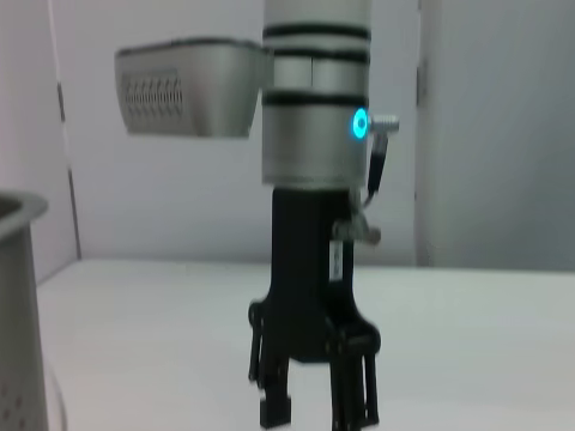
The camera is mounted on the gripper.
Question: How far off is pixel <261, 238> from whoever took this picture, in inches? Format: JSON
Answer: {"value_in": 33.3}

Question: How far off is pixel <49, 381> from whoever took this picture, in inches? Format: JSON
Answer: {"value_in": 21.5}

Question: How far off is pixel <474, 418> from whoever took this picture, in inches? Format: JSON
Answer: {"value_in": 19.3}

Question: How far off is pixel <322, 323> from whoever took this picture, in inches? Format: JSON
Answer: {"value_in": 13.3}

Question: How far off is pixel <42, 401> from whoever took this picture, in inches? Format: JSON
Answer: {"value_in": 12.0}

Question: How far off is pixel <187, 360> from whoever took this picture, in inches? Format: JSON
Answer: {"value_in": 23.1}

